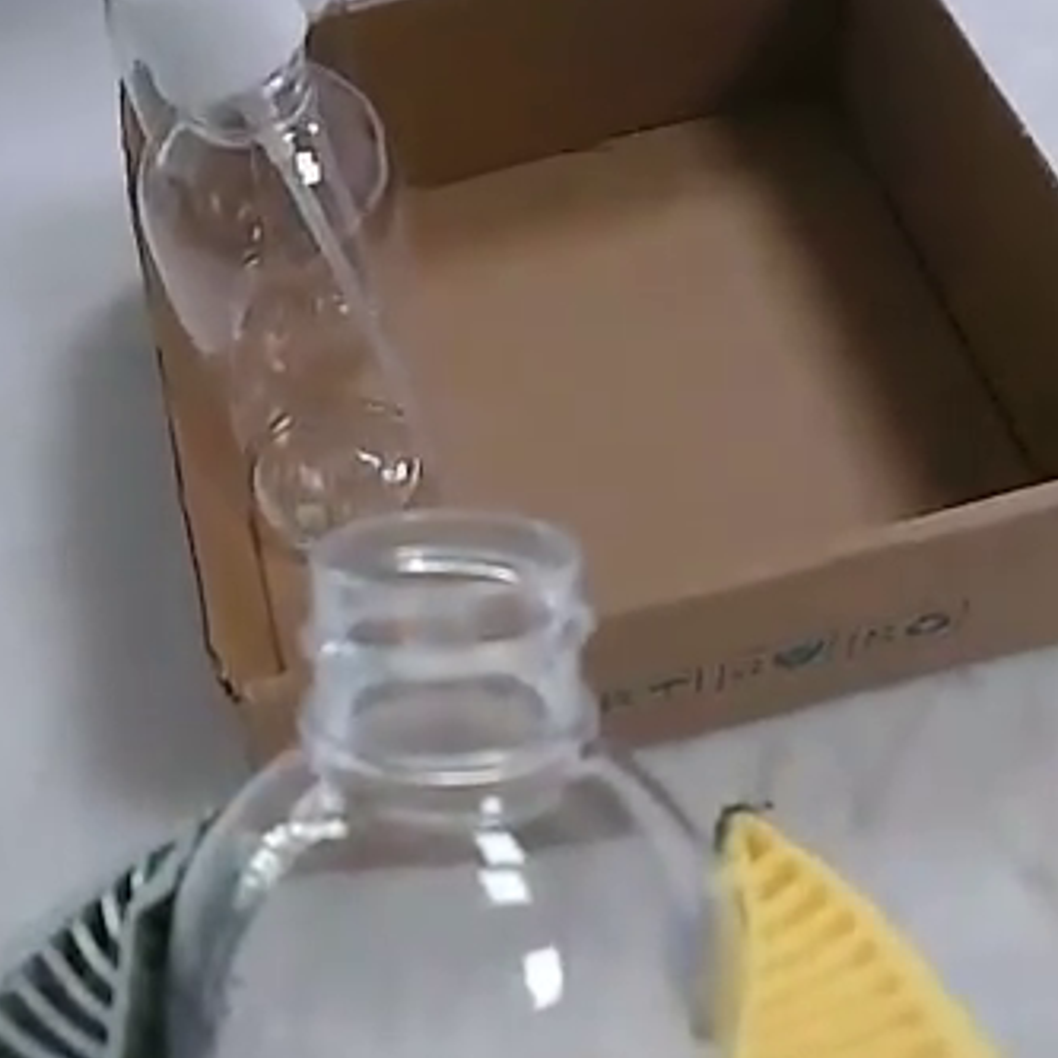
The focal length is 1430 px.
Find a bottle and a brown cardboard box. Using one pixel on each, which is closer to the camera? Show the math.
Bottle: pixel (268, 195), depth ≈ 21.6 cm
Brown cardboard box: pixel (770, 316), depth ≈ 29.9 cm
Depths: 21.6 < 29.9
Answer: bottle
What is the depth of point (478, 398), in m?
0.298
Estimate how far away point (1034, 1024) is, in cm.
22.4
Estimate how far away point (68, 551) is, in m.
0.294
